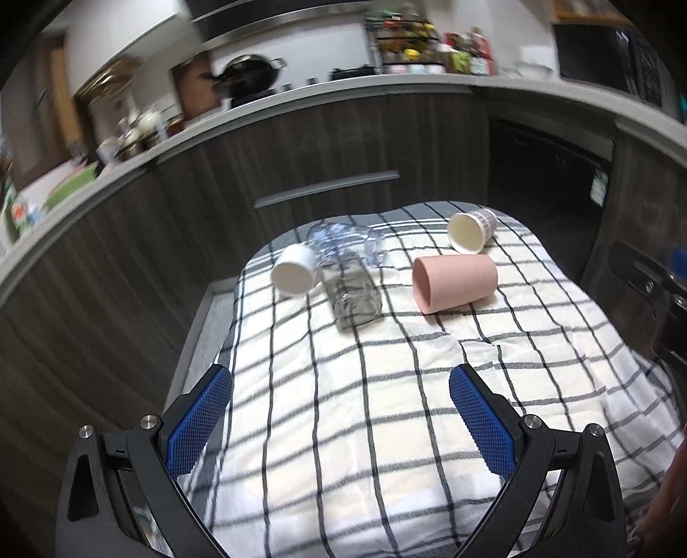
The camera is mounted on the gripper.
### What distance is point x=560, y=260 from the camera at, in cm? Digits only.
62.3

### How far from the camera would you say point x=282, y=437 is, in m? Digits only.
0.252

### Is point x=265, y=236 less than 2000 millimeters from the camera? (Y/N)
Y.

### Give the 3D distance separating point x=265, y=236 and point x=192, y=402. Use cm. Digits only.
112.1

